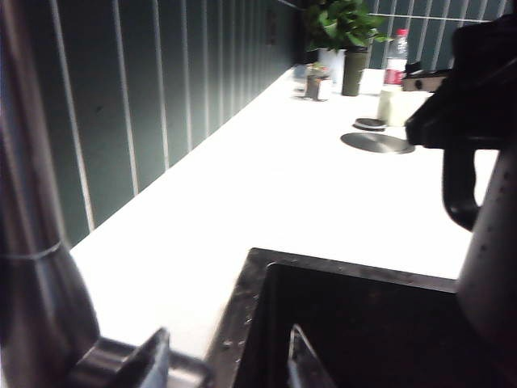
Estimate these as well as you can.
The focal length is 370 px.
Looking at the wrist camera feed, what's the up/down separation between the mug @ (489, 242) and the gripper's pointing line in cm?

up 0.6 cm

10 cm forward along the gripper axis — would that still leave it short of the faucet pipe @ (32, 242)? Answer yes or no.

no

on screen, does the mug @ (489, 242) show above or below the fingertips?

above

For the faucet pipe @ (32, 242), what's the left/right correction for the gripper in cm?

left 7.8 cm

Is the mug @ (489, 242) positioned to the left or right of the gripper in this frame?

right

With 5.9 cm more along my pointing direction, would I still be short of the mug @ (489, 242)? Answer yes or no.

no

